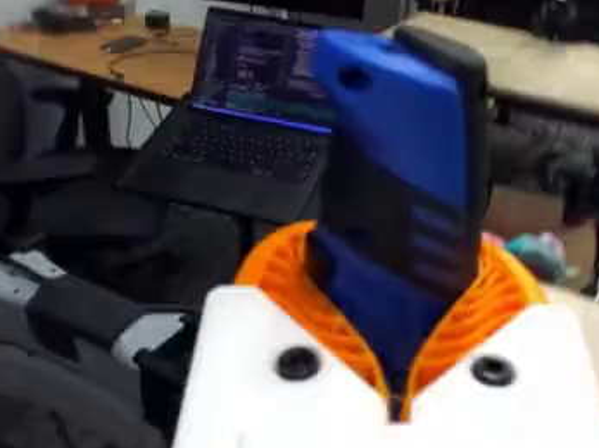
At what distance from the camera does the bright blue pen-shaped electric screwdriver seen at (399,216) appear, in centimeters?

About 16.3 centimeters from the camera.

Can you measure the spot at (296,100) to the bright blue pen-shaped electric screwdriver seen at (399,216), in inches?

41.5 inches or so.

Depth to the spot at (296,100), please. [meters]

The depth is 1.190 meters.

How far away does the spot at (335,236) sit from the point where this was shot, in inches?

I'd say 6.7 inches.

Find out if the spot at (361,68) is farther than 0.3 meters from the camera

No

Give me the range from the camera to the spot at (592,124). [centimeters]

194.2 centimeters from the camera.

